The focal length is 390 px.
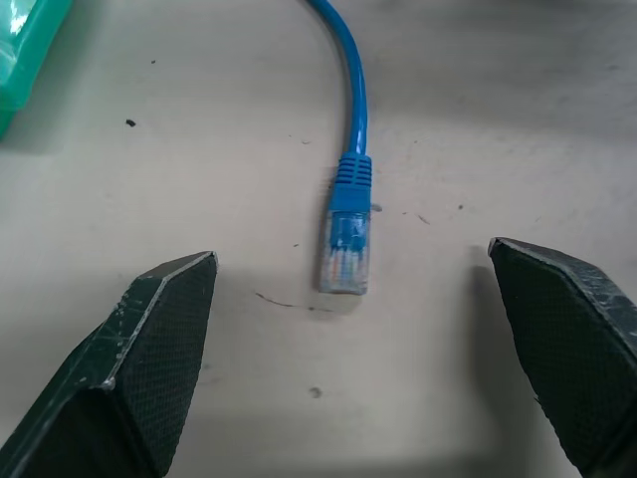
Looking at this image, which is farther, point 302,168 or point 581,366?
point 302,168

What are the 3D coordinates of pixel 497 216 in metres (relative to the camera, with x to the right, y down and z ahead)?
(0.051, -0.007, 0.111)

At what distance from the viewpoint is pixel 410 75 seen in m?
0.127

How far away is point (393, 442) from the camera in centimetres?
8.9

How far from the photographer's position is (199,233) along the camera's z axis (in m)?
0.109

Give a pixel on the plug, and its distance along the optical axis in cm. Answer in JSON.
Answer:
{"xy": [345, 249], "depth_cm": 10.0}

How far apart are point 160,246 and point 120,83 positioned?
60mm

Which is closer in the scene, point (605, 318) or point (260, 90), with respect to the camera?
point (605, 318)

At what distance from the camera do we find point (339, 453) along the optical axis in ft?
0.291

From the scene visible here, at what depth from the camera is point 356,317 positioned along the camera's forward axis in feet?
0.330

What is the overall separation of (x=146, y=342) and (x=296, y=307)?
0.044 metres

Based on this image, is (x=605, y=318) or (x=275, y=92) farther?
(x=275, y=92)

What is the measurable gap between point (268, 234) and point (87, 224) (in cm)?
5.1

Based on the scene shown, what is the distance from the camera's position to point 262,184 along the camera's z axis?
0.114 metres

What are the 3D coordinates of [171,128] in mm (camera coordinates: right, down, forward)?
(-45, -34, 120)

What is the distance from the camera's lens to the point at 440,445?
0.290 ft

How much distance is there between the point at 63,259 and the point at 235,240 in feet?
0.153

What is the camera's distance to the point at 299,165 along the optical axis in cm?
11.6
